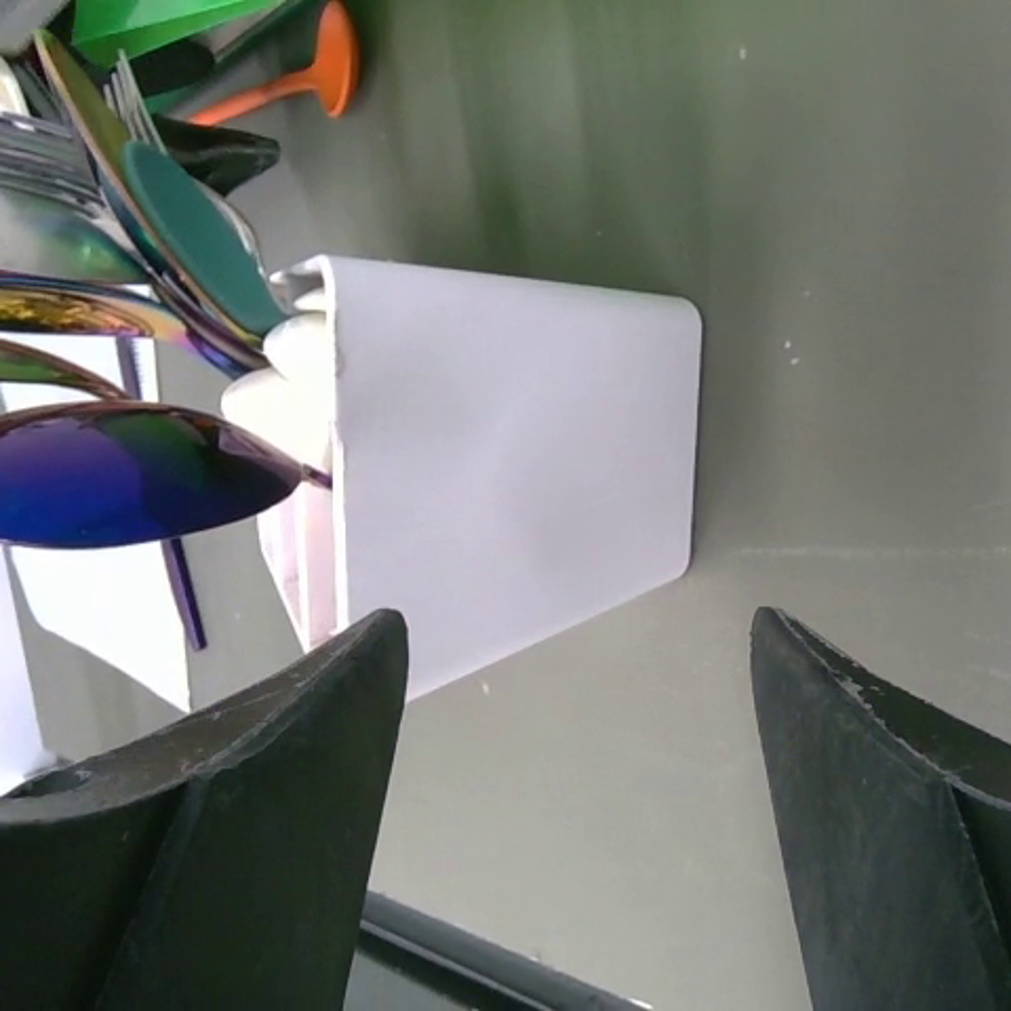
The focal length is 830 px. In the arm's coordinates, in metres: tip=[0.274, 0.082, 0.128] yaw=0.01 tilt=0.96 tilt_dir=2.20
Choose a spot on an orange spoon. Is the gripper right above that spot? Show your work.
Orange spoon: at (333, 72)
Where the gripper would land: (836, 539)
Offset right in the picture ≈ -0.209 m
Offset up in the picture ≈ 0.167 m
Picture right, in the arm's axes = (cos(yaw), sin(yaw)) = (cos(0.01), sin(0.01)) = (1.000, 0.010)
Picture up, in the arm's axes = (-sin(yaw), cos(yaw)) = (-0.010, 1.000)
Move = offset right × picture right + offset up × picture up = -0.209 × (1.000, 0.010) + 0.167 × (-0.010, 1.000) = (-0.211, 0.165) m
New position = tip + move = (0.274, 0.082) + (-0.211, 0.165) = (0.063, 0.247) m
Distance to move = √((-0.211)² + 0.165²) = 0.268 m
Lined up (within 0.02 m)? 0.268 ≥ 0.02, so no
